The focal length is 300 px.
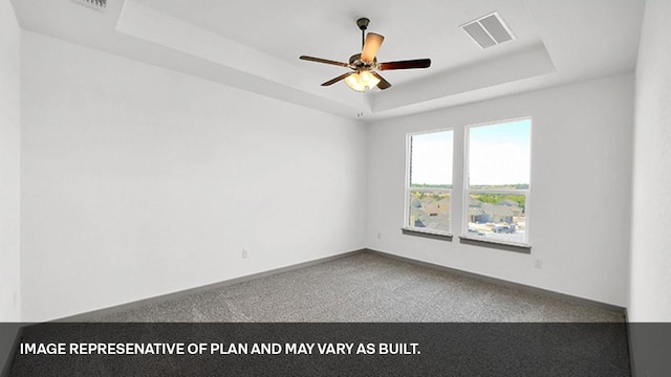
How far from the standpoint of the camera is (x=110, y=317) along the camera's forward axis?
2834mm

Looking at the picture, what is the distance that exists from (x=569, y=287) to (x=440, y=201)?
189cm

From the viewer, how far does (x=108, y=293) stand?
115 inches

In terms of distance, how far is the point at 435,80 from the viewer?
4039 mm

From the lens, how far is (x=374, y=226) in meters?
5.58

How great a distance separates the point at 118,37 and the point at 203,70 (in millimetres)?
808

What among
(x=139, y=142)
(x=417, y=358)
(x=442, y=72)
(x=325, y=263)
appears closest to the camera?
(x=417, y=358)

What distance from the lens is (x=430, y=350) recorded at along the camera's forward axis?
7.78 ft

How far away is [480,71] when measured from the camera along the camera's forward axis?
11.9ft

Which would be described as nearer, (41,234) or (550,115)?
(41,234)

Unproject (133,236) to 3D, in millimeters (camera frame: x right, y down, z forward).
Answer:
(-2064, 488, 3076)

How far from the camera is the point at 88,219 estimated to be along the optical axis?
9.24 ft

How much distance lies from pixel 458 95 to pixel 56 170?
4383 mm

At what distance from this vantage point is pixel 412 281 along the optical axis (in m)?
4.06

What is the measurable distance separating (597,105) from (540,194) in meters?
1.10

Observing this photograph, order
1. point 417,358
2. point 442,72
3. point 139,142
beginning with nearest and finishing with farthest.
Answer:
point 417,358, point 139,142, point 442,72

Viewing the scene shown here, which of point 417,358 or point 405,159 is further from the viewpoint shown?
point 405,159

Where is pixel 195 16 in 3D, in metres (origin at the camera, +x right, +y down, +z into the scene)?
(-1.27, -1.57, 2.73)

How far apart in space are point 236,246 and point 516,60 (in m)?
3.98

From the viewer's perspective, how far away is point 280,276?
13.7 ft

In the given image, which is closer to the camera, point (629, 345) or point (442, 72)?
point (629, 345)

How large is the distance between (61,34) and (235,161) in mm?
1938

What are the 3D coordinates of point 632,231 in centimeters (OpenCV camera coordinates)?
(267, 39, 270)
